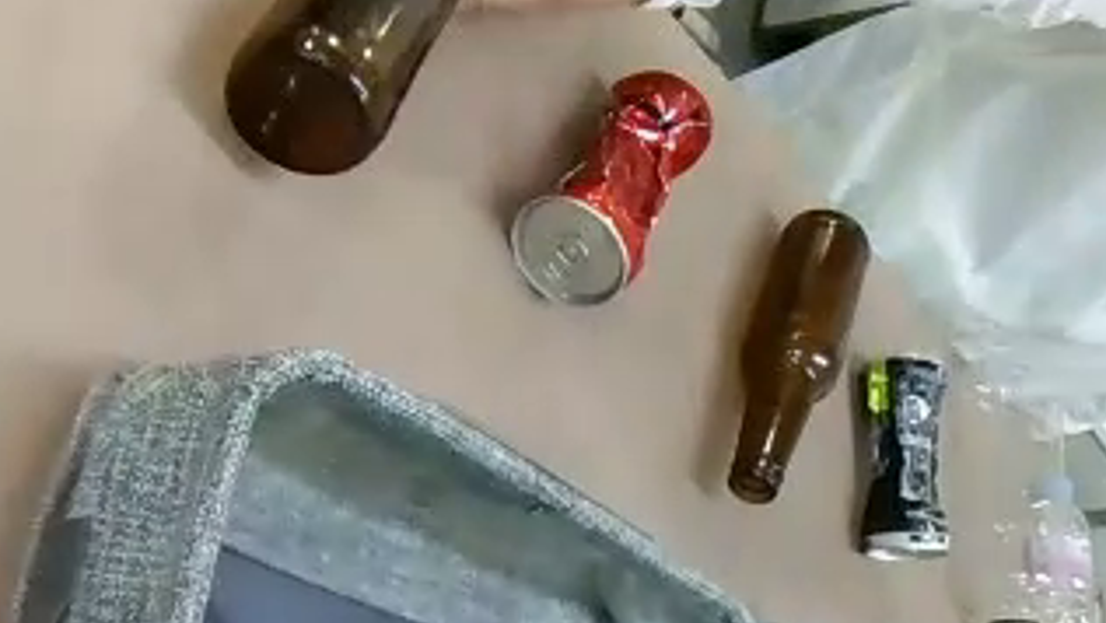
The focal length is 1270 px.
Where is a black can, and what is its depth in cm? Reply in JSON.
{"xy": [901, 390], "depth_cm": 80.2}
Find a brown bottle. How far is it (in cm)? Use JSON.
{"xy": [806, 299], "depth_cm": 67.2}
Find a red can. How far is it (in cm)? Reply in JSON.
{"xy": [575, 239], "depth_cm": 49.6}
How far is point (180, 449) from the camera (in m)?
0.280
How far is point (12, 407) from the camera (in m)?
0.301
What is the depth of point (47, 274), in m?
0.314
